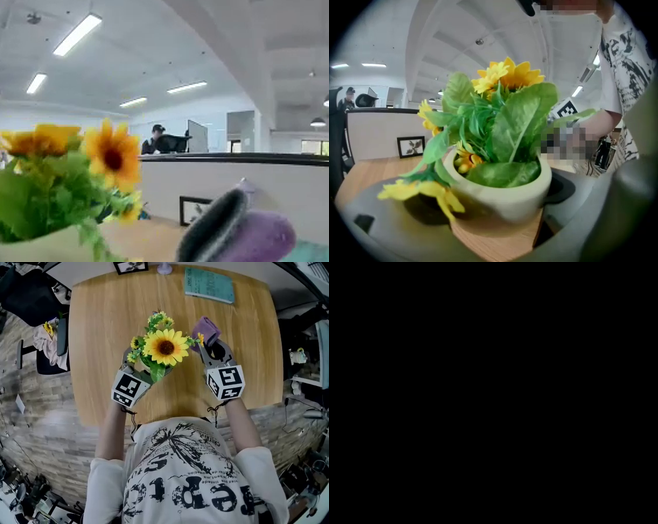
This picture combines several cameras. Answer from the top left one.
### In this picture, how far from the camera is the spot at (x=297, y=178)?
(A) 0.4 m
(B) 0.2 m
A

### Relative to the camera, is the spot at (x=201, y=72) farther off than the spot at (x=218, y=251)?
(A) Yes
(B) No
A

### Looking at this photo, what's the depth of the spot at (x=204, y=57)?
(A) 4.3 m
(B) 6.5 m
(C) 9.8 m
A

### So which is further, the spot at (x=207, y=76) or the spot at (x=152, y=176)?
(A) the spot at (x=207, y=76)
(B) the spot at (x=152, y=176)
A

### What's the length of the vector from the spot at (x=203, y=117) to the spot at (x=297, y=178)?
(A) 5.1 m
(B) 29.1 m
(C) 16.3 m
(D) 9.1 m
A

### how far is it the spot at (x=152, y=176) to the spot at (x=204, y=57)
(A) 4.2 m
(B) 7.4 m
A

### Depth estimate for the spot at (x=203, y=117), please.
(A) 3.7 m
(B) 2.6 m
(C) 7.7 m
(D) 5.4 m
D

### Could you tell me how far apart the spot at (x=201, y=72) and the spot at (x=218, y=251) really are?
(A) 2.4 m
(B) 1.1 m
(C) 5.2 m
C

